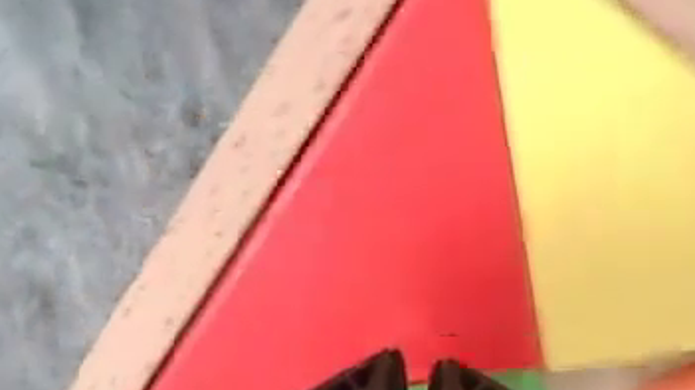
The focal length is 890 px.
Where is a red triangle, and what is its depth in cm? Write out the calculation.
Location: (387, 240)
Endpoints: (289, 174), (537, 337)
Size in pixels = sqrt((537 - 289)**2 + (337 - 174)**2) = 297 px
Actual size ~ 4.7 cm
Distance = focal length * actual size / size in pixels = 890 * 4.7 / 297 = 14.1 cm
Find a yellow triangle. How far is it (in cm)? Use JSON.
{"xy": [686, 230], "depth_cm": 13.8}
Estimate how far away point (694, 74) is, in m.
0.130
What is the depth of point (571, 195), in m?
0.135
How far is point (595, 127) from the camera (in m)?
0.132
